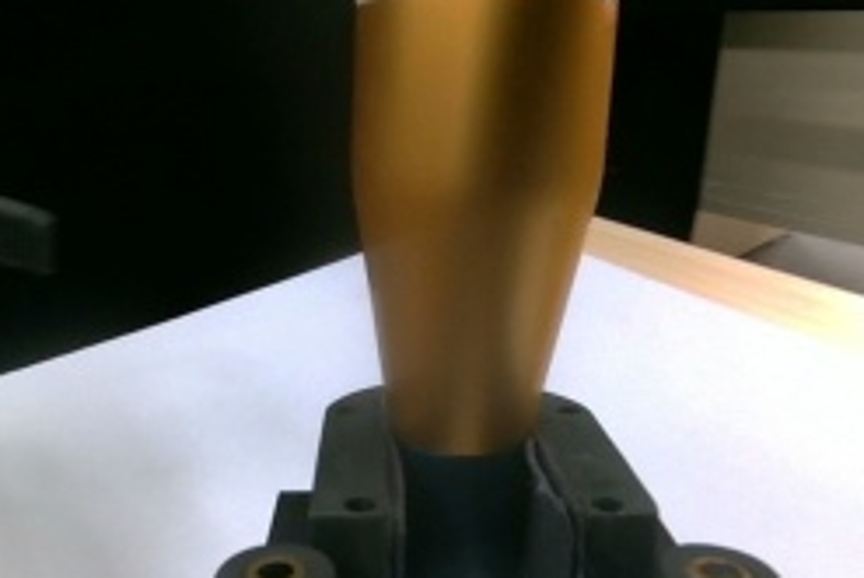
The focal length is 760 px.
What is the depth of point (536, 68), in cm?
6.5
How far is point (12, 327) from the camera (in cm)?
90.3
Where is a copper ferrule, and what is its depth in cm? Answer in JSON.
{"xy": [480, 64], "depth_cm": 6.5}
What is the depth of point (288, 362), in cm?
44.9
